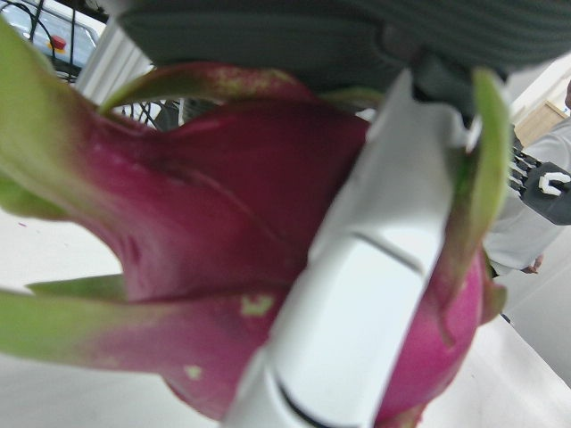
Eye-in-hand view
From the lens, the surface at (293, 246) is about 86 millimetres away.
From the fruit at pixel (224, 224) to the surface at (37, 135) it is 40 millimetres.
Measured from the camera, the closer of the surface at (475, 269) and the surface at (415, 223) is the surface at (415, 223).
